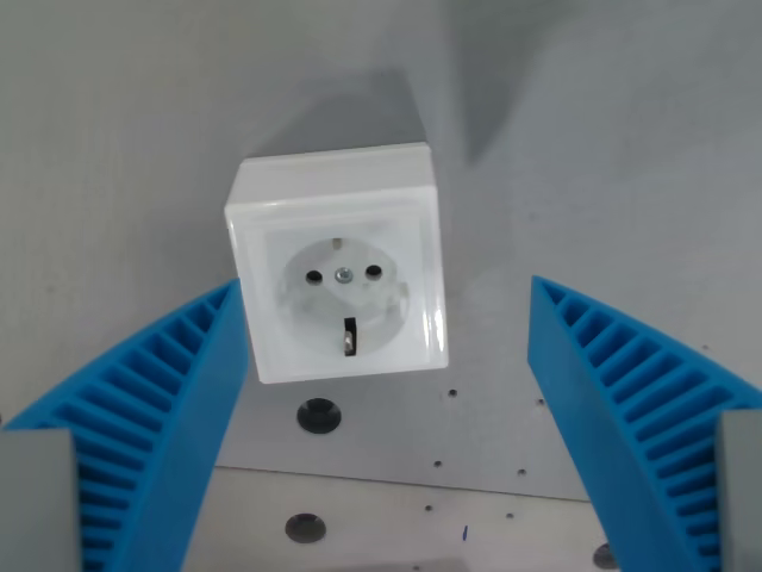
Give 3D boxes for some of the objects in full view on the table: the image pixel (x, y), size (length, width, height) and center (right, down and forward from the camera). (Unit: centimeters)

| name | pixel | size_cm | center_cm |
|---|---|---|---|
| white power socket | [338, 255] | [6.1, 6.0, 5.0] | [-1.2, -1.0, 23.5] |

